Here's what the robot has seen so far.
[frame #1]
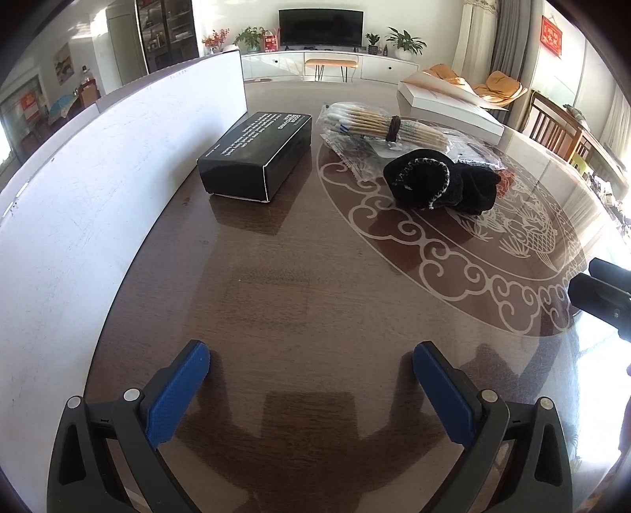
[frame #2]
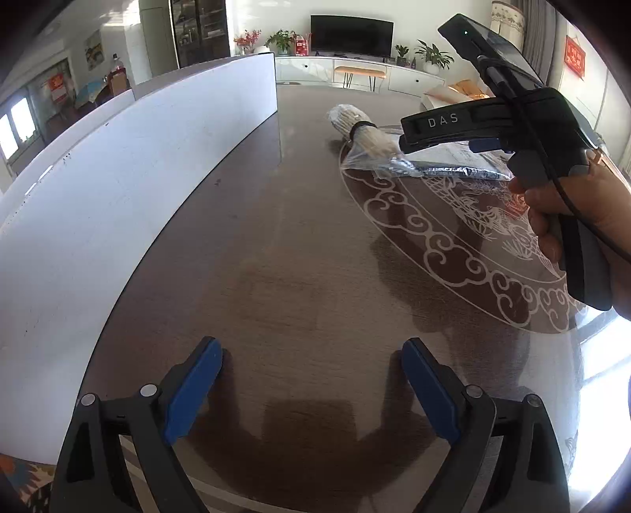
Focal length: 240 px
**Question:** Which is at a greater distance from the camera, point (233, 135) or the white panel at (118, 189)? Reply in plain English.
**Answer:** Point (233, 135), it's more distant.

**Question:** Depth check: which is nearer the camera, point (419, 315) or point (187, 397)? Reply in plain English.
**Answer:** Point (187, 397) is closest.

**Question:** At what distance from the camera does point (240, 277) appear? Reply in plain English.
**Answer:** Approximately 14.9cm.

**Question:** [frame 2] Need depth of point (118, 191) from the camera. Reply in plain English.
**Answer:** Depth: 11.6cm.

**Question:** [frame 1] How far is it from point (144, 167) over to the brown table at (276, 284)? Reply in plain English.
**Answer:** Best guess: 13.6cm.

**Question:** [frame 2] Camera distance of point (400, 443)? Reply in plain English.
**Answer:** Its depth is about 9.4cm.

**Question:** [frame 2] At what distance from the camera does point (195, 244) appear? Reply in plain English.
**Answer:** 16.5cm from the camera.

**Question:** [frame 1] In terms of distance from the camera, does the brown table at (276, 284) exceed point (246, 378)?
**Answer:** yes

